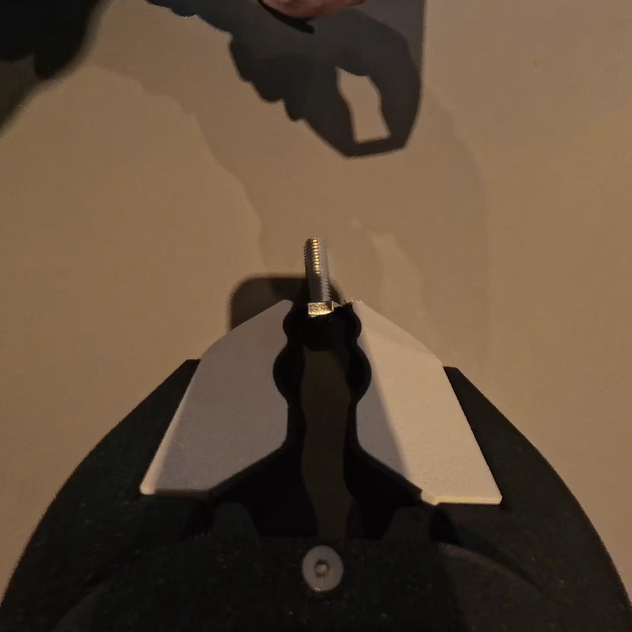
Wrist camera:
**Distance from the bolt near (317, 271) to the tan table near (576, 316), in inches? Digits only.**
4.3

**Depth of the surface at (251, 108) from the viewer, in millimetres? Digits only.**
175

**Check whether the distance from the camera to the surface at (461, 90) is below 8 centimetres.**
no

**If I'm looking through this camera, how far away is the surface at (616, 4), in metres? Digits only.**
0.176

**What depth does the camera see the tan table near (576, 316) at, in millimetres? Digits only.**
143

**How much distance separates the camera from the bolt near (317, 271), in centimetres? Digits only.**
14.3

